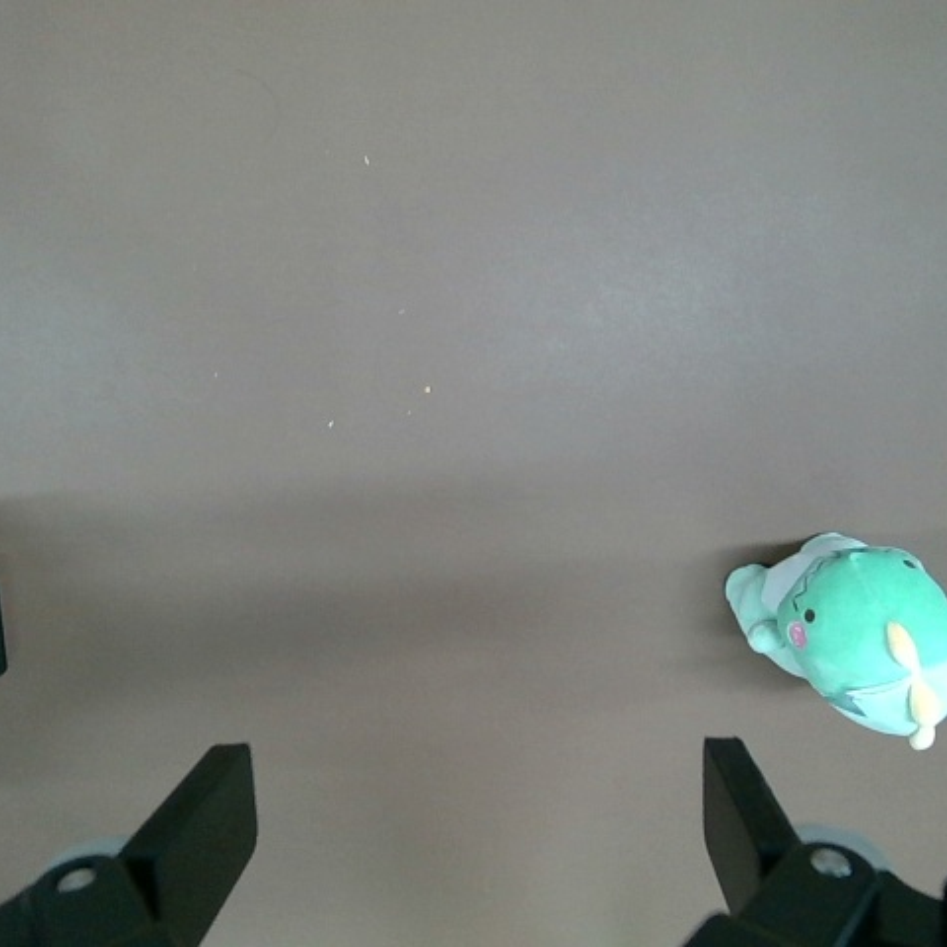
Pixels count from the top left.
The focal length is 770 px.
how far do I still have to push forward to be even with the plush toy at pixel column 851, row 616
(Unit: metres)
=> 0.270 m
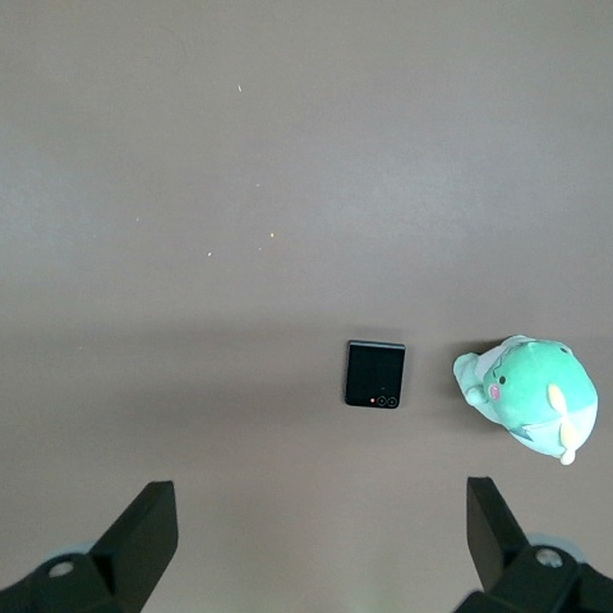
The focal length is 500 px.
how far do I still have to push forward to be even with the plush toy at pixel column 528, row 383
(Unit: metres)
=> 0.295 m
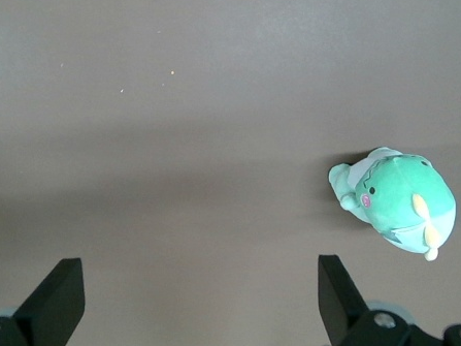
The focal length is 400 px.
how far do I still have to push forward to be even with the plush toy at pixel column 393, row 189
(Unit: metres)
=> 0.271 m
